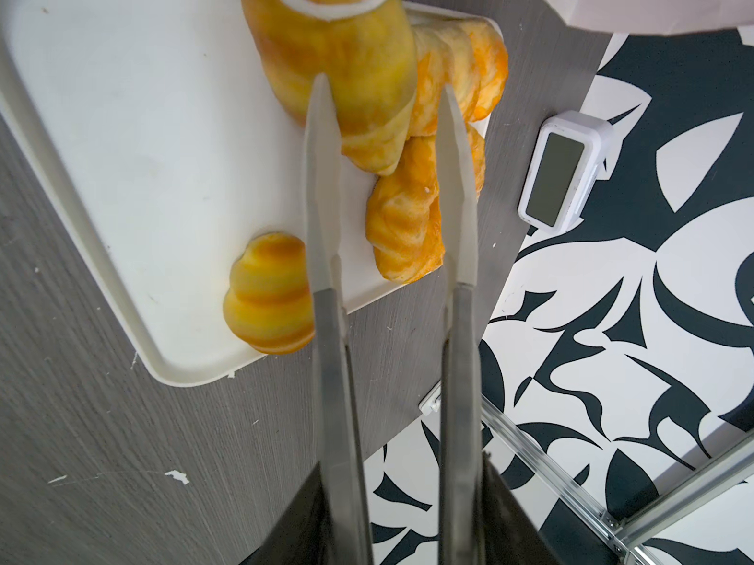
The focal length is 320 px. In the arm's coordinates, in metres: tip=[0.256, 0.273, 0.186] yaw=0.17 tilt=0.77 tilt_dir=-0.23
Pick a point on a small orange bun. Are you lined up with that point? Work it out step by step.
Small orange bun: pixel (267, 300)
Going straight down, the gripper lands at: (200, 222)
Offset right in the image ≈ 0.012 m
Offset up in the image ≈ -0.042 m
Image right, in the arm's axes = (cos(yaw), sin(yaw)) = (cos(0.17), sin(0.17)) = (0.986, 0.169)
Image up, in the arm's axes = (-sin(yaw), cos(yaw)) = (-0.169, 0.986)
Move = offset right * image right + offset up * image up = 0.012 * (0.986, 0.169) + (-0.042) * (-0.169, 0.986) = (0.019, -0.039) m
Target = tip + move = (0.256, 0.273) + (0.019, -0.039) = (0.275, 0.234) m
Length of the move = sqrt(0.019^2 + (-0.039)^2) = 0.043 m
Lined up (within 0.02 m)? 0.043 >= 0.02, so no
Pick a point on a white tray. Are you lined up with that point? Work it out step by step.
White tray: pixel (155, 132)
Going straight down, the gripper lands at: (200, 222)
Offset right in the image ≈ -0.002 m
Offset up in the image ≈ 0.049 m
Image right, in the arm's axes = (cos(yaw), sin(yaw)) = (cos(0.17), sin(0.17)) = (0.986, 0.169)
Image up, in the arm's axes = (-sin(yaw), cos(yaw)) = (-0.169, 0.986)
Move = offset right * image right + offset up * image up = -0.002 * (0.986, 0.169) + 0.049 * (-0.169, 0.986) = (-0.010, 0.048) m
Target = tip + move = (0.256, 0.273) + (-0.010, 0.048) = (0.246, 0.321) m
Length of the move = sqrt((-0.010)^2 + 0.048^2) = 0.049 m
Lined up (within 0.02 m)? 0.049 >= 0.02, so no
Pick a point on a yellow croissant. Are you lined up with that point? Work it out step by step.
Yellow croissant: pixel (359, 49)
Going straight down, the gripper lands at: (200, 222)
Offset right in the image ≈ 0.065 m
Offset up in the image ≈ 0.082 m
Image right, in the arm's axes = (cos(yaw), sin(yaw)) = (cos(0.17), sin(0.17)) = (0.986, 0.169)
Image up, in the arm's axes = (-sin(yaw), cos(yaw)) = (-0.169, 0.986)
Move = offset right * image right + offset up * image up = 0.065 * (0.986, 0.169) + 0.082 * (-0.169, 0.986) = (0.050, 0.092) m
Target = tip + move = (0.256, 0.273) + (0.050, 0.092) = (0.306, 0.365) m
Length of the move = sqrt(0.050^2 + 0.092^2) = 0.105 m
Lined up (within 0.02 m)? 0.105 >= 0.02, so no
